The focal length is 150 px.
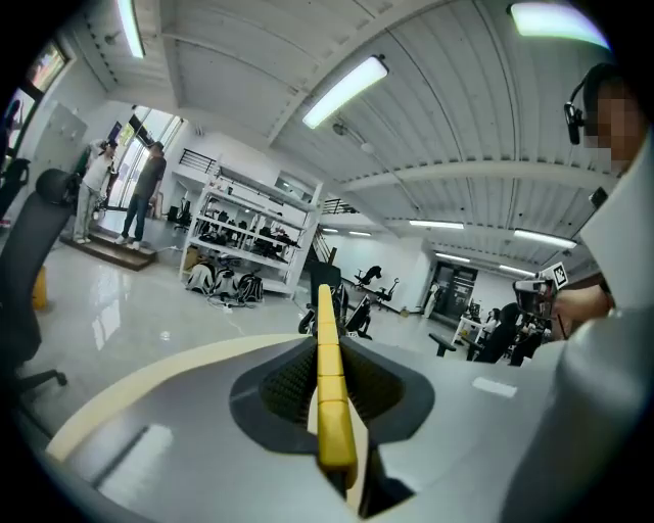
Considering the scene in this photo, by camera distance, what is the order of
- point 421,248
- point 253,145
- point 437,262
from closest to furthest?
point 253,145
point 421,248
point 437,262

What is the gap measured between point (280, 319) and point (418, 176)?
9.994 feet

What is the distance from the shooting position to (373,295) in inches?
213.96

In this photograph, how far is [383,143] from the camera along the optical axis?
188.7cm

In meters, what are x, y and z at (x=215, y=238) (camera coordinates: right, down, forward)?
(-1.827, -0.377, 2.210)

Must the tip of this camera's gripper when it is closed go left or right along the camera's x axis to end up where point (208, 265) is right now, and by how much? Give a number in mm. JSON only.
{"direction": "left", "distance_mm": 1680}

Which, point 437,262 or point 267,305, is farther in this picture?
point 437,262

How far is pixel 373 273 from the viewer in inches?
217.09

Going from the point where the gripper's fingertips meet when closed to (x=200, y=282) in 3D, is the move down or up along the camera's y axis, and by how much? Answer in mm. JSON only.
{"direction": "down", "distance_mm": 232}

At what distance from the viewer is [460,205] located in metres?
2.434

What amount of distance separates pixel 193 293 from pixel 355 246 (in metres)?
5.678

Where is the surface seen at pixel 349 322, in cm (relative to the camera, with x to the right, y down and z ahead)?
(17.1, 44.2, 106.8)

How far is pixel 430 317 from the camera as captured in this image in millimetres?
5328

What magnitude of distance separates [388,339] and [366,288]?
3210 millimetres

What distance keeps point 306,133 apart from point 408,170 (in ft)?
5.999

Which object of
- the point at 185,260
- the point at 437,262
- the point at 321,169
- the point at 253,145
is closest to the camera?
the point at 185,260

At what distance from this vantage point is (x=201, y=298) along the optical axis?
1.689 meters

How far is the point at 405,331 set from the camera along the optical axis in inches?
133.72

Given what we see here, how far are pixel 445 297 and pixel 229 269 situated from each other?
6.828m

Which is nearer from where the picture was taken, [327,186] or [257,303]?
[257,303]

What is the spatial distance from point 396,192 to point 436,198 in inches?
33.68

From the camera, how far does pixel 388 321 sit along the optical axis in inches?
152.22

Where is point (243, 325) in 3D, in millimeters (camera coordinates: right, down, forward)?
(-953, 740, 1587)

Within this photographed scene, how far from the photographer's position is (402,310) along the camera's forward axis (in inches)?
191.38

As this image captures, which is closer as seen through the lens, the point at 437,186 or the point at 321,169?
the point at 437,186

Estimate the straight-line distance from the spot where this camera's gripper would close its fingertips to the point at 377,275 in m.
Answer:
5.657

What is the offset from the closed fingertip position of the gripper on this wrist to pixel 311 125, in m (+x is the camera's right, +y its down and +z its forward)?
(-0.196, -1.750, 1.437)
